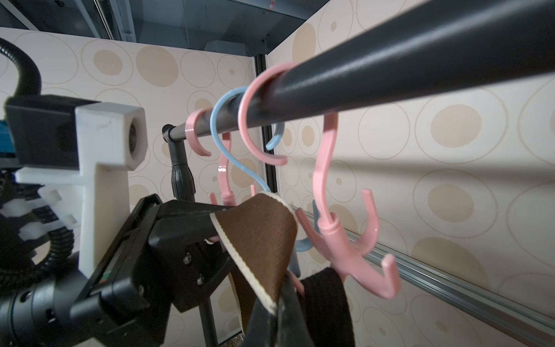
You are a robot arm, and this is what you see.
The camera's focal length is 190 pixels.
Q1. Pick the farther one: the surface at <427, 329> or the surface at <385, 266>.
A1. surface at <427, 329>

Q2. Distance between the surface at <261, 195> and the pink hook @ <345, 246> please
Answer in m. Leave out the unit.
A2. 0.051

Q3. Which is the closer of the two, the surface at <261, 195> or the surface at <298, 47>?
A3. surface at <261, 195>

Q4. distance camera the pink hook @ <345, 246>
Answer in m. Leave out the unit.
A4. 0.099

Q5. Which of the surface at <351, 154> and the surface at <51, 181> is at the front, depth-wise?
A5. surface at <51, 181>

